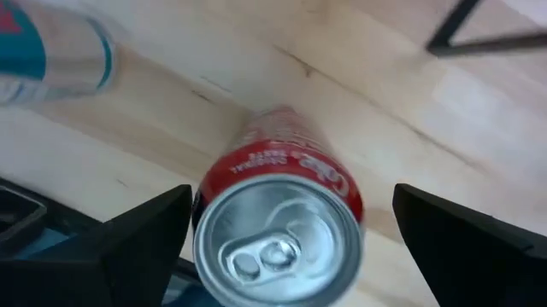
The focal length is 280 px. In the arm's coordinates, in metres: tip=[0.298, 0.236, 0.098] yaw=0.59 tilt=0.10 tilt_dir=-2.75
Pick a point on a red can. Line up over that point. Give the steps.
Red can: pixel (278, 229)
Spot straight below the gripper: (301, 200)
Offset right in the picture ≈ -0.006 m
Offset up in the picture ≈ 0.003 m
Picture right, in the arm's axes = (cos(yaw), sin(yaw)) = (cos(0.59), sin(0.59)) = (0.831, 0.556)
Picture up, in the arm's axes = (-sin(yaw), cos(yaw)) = (-0.556, 0.831)
Move = offset right * picture right + offset up * picture up = -0.006 * (0.831, 0.556) + 0.003 * (-0.556, 0.831) = (-0.007, -0.001) m
New position = tip + move = (0.298, 0.236) + (-0.007, -0.001) = (0.291, 0.235) m
Length of the move = sqrt((-0.007)^2 + (-0.001)^2) = 0.007 m
Lined up already (within 0.02 m)? 0.007 < 0.02, so yes
